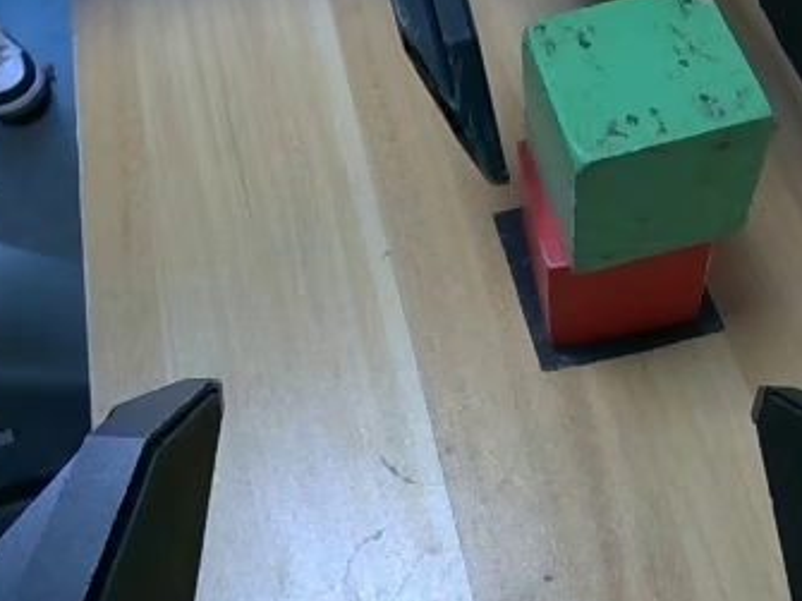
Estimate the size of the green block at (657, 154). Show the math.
Physical span ≈ 5.4 cm
Endpoints: (619, 1), (680, 245)
Span in pixels = √((680 - 619)² + (245 - 1)²) = 252 px
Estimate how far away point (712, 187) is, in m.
0.20
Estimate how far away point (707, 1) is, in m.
0.20
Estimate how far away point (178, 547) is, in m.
0.11
